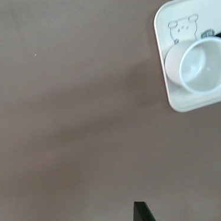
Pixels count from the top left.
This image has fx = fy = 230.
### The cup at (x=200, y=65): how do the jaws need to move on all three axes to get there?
Head 253 mm right, 150 mm up and 321 mm forward.

